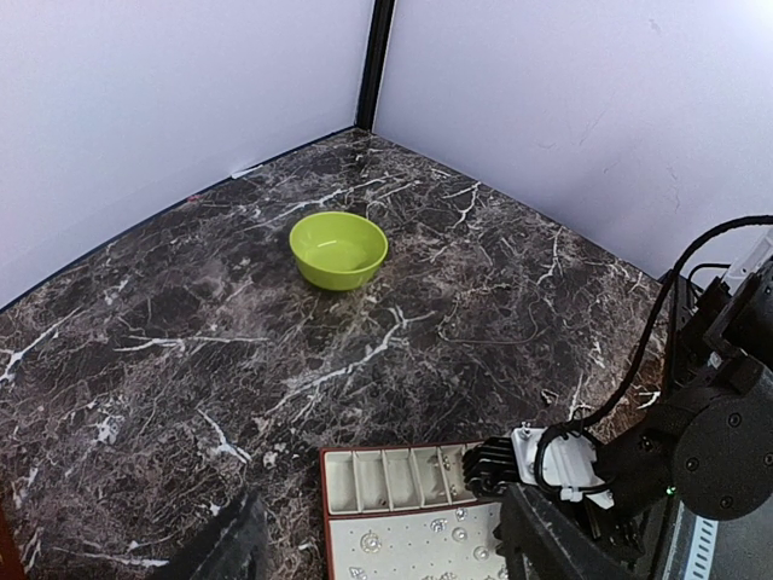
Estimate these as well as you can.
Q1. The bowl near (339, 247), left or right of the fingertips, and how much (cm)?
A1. For the bowl near (339, 247): 5.1 cm to the left.

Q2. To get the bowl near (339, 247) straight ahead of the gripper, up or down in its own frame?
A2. For pointing at the bowl near (339, 247), the required vertical shift in the gripper's frame is down.

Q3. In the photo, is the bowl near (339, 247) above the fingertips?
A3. Yes.

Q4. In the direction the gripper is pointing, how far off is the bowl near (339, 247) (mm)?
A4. Roughly 435 mm.

